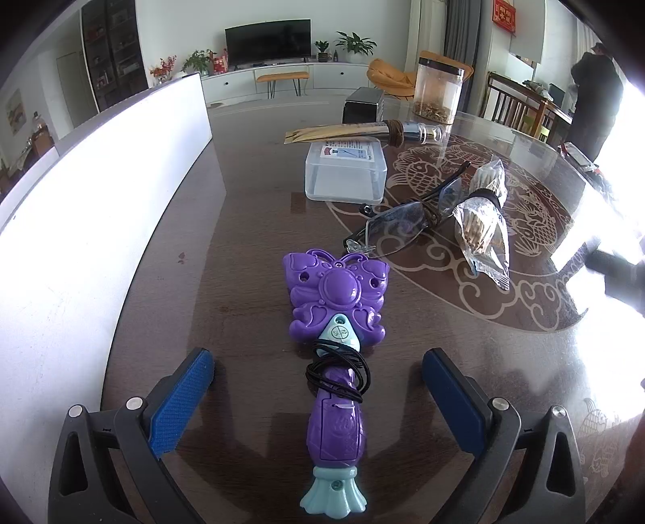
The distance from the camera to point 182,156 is 0.204 metres.
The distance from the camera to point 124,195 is 0.125 metres.
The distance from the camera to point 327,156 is 0.163 metres.
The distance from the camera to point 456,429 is 0.068 metres.
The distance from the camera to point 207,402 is 0.100 metres.
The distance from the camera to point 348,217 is 0.173 metres.
